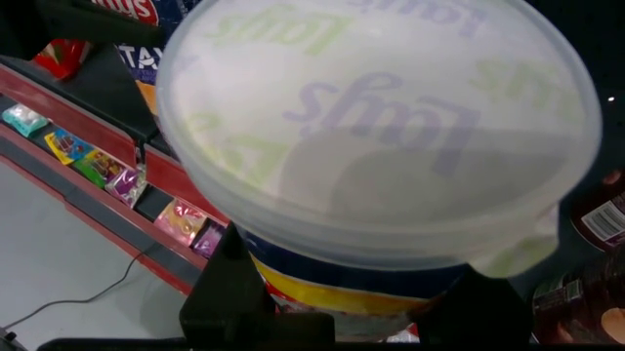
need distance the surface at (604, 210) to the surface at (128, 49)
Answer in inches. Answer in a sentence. In the real scene, the surface at (604, 210) and the surface at (128, 49) are separated by 14.7 inches, point to point.
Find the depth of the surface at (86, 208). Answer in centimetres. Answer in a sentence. The range from the camera to the surface at (86, 208) is 121.1 centimetres.
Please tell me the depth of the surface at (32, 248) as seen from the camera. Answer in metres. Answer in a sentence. The depth of the surface at (32, 248) is 1.212 metres.
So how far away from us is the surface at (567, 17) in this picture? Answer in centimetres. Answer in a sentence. The surface at (567, 17) lies at roughly 32.9 centimetres from the camera.
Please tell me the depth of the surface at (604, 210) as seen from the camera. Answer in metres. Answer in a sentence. The distance between the lens and the surface at (604, 210) is 0.257 metres.
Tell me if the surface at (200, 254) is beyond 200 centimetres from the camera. Nope
